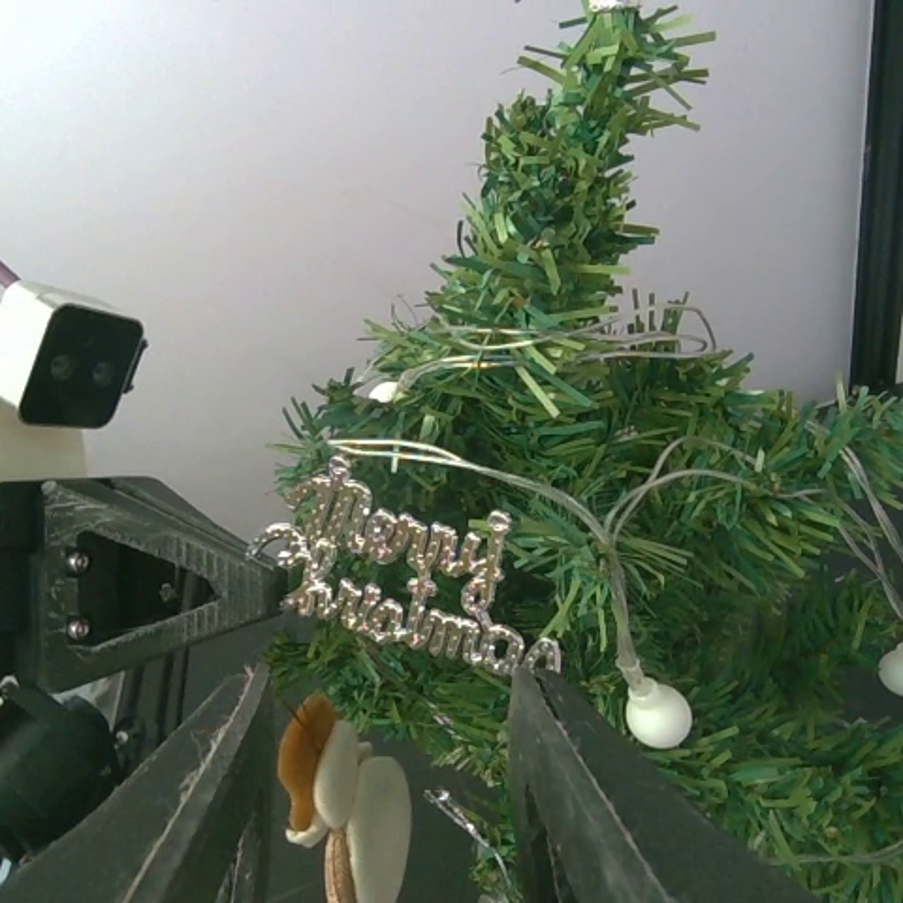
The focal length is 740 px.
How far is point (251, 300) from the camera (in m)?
0.64
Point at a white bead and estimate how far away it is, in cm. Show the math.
Location: (655, 713)
Opposite edges: (627, 713), (691, 713)
Size in pixels = 691 - 627 = 64 px
Physical size ≈ 1.5 cm
Depth = focal length · physical size / size in pixels = 740 · 1.5 / 64 = 17.3 cm
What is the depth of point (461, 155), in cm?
60.1
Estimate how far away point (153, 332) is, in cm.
64.4
